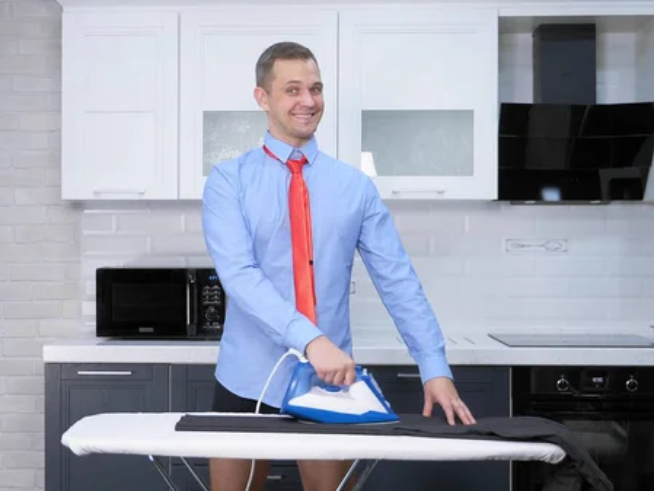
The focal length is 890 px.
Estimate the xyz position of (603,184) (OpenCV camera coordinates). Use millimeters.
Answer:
(1092, -242, 3563)

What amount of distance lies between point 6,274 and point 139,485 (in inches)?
46.3

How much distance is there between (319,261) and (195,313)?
139 centimetres

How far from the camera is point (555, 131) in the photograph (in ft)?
11.5

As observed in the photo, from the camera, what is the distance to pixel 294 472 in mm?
3170

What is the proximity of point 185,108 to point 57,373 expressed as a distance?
1105mm

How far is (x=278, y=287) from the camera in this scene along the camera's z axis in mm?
2075

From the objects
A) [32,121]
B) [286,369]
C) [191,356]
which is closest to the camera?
[286,369]

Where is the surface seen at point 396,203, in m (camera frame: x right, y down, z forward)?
(0.29, -0.18, 3.77)

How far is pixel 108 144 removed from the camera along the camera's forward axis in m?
3.40

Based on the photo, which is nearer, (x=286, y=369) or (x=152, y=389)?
(x=286, y=369)

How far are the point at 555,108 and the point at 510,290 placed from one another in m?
0.80

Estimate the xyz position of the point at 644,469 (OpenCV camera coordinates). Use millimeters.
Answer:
(1144, 809, 3260)

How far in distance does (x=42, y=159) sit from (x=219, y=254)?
2059mm

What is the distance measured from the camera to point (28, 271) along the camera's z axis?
378 cm

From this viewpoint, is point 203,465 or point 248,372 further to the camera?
point 203,465

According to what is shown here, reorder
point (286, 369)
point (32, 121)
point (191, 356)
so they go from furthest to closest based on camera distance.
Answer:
point (32, 121) > point (191, 356) > point (286, 369)

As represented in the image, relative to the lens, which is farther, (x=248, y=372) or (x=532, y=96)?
(x=532, y=96)

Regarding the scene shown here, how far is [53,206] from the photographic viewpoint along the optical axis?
378cm

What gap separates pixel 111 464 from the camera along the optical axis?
321 cm

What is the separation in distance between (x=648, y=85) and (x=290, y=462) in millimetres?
2066

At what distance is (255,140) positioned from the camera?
342 centimetres

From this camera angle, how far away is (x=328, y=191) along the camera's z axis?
84.5 inches
